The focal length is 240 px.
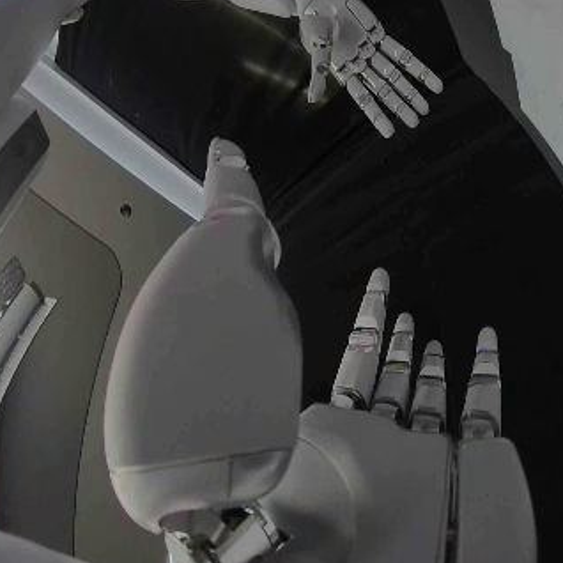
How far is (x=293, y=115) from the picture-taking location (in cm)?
133.4

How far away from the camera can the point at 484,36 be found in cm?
24.9

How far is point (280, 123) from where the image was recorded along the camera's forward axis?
4.528 feet

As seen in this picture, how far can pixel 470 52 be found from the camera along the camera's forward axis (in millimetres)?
350

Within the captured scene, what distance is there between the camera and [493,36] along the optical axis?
0.722ft

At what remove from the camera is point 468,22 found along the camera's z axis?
276mm

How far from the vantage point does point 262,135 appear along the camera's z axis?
4.741 feet

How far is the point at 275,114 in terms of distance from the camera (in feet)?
4.353
